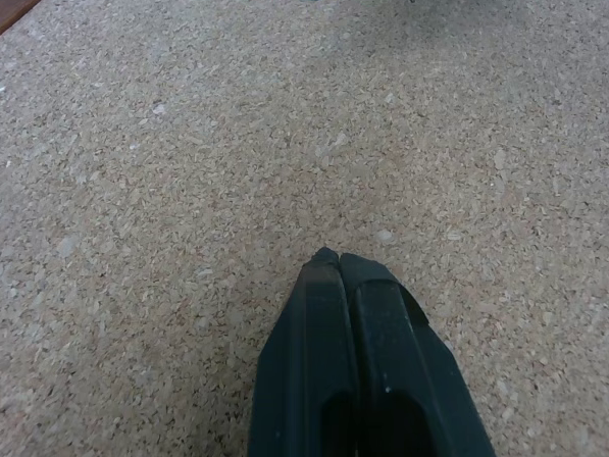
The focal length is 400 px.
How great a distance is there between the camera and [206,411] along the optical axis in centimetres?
9.1

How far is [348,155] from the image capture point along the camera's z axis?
0.126 metres

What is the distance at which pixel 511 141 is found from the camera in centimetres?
13.0

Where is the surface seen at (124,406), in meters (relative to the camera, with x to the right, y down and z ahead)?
(-0.041, 0.041, 0.092)

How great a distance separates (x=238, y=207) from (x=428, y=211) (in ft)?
0.181

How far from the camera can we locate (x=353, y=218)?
4.54 inches

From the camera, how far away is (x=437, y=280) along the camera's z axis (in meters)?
0.106

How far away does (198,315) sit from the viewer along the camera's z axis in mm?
102

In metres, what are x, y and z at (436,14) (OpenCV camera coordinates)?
(0.053, -0.086, 0.161)

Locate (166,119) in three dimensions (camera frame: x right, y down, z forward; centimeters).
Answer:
(-4.6, -3.6, 13.4)

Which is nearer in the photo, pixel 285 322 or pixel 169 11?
pixel 285 322

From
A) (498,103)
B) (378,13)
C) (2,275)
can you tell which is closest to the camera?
(2,275)

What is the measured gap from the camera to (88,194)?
0.120 m

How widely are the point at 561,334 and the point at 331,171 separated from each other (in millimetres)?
75

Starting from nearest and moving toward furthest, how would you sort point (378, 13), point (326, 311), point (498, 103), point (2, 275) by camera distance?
point (326, 311), point (2, 275), point (498, 103), point (378, 13)

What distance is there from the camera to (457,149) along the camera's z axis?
12.8 cm

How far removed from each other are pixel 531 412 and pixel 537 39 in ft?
0.451

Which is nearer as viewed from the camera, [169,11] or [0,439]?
[0,439]

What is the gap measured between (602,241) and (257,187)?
10.0 cm

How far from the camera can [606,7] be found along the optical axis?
0.540 feet

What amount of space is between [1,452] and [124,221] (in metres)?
0.060

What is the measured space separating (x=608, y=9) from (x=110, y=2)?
8.07 inches

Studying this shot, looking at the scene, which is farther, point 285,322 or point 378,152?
point 378,152
